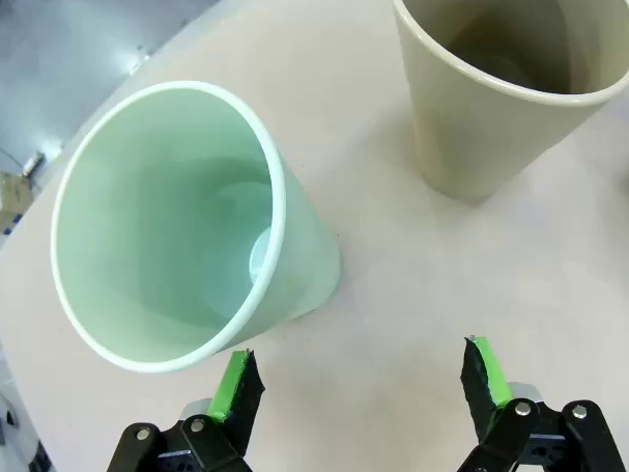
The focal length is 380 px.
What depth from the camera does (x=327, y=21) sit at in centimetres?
27.9

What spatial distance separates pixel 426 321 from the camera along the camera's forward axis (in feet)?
0.754

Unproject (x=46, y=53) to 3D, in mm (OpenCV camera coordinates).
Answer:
(-1708, -1162, 1745)

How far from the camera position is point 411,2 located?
0.116 meters

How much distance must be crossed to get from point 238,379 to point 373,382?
5.62 inches

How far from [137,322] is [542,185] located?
25.1cm

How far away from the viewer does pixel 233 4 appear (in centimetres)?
143.2

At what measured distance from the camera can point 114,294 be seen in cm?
13.0

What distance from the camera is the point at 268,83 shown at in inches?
11.08

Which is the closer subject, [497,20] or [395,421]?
[497,20]

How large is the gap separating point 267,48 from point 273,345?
0.236m

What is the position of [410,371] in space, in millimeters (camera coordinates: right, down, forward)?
(62, 88, 227)

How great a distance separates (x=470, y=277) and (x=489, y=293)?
0.016 meters

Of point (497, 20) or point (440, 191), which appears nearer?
point (497, 20)

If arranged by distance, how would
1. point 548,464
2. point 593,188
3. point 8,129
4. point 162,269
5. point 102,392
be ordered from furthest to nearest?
1. point 8,129
2. point 102,392
3. point 593,188
4. point 162,269
5. point 548,464

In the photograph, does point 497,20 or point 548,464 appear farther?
point 497,20

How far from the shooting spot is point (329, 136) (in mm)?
263

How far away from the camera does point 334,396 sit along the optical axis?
0.774 feet

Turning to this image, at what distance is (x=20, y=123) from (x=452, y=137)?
97.65 inches

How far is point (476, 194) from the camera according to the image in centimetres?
20.8

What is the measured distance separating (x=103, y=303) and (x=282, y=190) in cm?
8.2

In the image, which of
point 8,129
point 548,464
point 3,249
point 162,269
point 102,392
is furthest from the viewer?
point 8,129

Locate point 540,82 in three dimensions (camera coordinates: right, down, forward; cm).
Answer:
(12.0, -8.2, 16.3)
